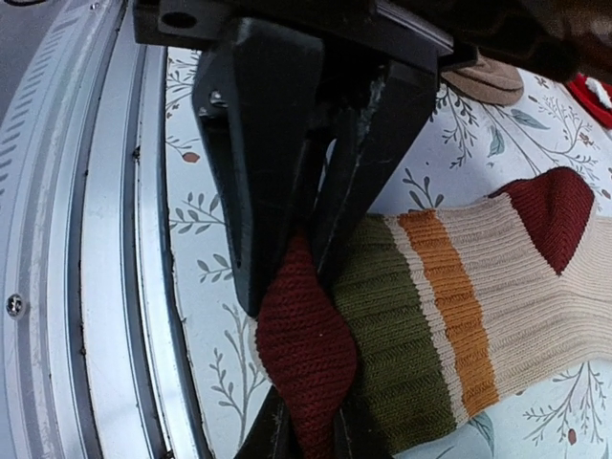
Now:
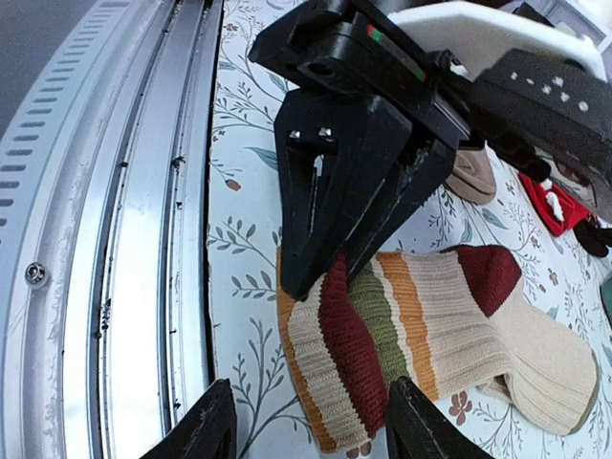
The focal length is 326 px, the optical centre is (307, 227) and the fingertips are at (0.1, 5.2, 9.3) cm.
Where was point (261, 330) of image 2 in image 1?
[237, 316]
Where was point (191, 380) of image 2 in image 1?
[167, 386]
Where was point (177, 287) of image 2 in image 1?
[145, 285]
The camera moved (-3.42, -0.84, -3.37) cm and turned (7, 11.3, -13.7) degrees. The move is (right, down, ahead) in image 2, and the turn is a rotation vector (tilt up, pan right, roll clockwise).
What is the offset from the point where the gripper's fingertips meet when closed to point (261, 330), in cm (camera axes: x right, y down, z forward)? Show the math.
In image 1: (237, 316)
Lens distortion: small
Corrected for the turn = (237, 316) rotated by (-7, -11.3, 13.7) degrees = (135, 339)
Shift in x = 135 - 261 = -126 px
Pixels from centre = 135 - 307 = -172 px
Depth = (focal length × move right - pixels from centre × move ahead) / shift = (326 × (-3.42) - (-172) × (-3.37)) / (-126) = (-1114.92 - 579.64) / (-126) = -1694.56 / (-126) = 13.4 cm
Right of the camera ≈ -2.0 cm
Down from the camera ≈ 4.4 cm
From the fingertips = (right, down, depth) - fingertips = (-2.0, 4.4, 13.4) - (0.1, 5.2, 9.3) = (-2.1, -0.8, 4.1) cm
If I closed now, would that point be between the fingertips? no
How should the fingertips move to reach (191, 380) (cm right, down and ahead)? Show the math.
In image 1: (167, 386)
Lens distortion: too large to triangulate
Estimated depth ≈ 11.2 cm
Right of the camera ≈ -4.5 cm
Down from the camera ≈ 5.9 cm
From the fingertips = (right, down, depth) - fingertips = (-4.5, 5.9, 11.2) - (0.1, 5.2, 9.3) = (-4.6, 0.7, 1.9) cm
If I closed now, would that point be between the fingertips? maybe
